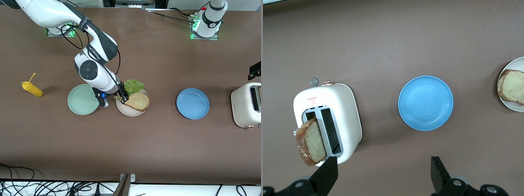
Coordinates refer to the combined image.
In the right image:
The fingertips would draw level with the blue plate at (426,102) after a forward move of 42 cm.
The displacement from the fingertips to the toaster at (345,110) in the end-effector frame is 13 cm to the left, 1 cm up and 28 cm forward.
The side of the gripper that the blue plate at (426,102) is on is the right.
